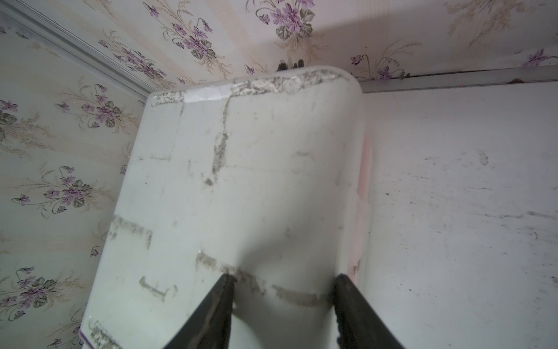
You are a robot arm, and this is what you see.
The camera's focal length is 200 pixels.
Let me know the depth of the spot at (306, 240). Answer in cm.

9.0

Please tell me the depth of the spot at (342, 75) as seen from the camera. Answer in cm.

10.2

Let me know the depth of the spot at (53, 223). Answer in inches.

19.1

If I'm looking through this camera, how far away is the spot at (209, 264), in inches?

4.3

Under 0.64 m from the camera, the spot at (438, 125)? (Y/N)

Y

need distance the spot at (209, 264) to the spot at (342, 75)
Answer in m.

0.120

